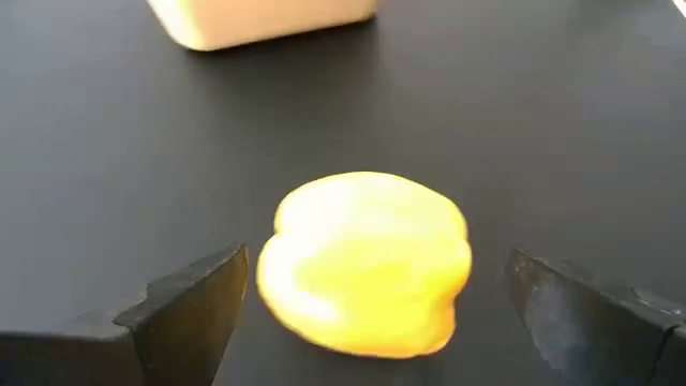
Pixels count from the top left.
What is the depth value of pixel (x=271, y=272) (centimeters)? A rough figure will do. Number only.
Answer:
12
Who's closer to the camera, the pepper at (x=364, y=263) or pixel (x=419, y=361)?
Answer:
pepper at (x=364, y=263)
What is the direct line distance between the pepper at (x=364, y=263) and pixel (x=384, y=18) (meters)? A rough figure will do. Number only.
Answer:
0.28
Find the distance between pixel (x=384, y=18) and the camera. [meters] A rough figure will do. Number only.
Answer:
0.32
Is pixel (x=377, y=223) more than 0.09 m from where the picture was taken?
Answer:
Yes.
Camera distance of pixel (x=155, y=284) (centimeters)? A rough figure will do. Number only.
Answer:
8
